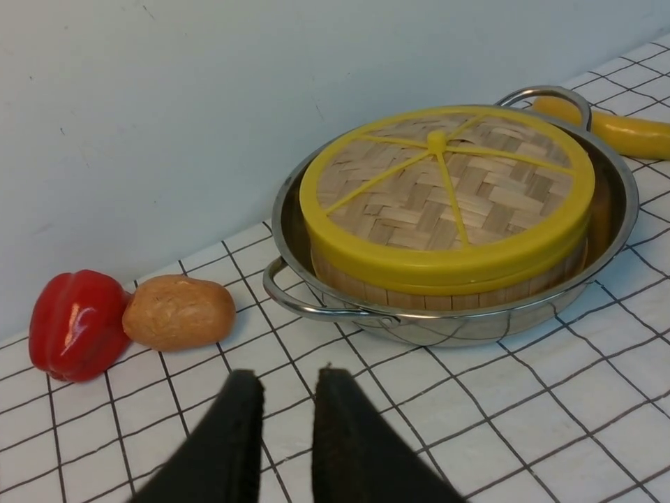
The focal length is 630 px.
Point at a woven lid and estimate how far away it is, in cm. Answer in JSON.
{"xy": [447, 193], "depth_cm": 46.7}
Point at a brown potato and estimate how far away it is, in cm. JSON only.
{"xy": [179, 311], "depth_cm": 49.2}
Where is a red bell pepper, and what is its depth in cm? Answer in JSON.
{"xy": [80, 341], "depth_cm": 49.7}
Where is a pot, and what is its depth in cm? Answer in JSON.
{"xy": [468, 327], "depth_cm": 42.9}
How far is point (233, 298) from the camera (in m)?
0.565
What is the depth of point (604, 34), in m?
0.718
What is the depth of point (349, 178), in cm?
51.0
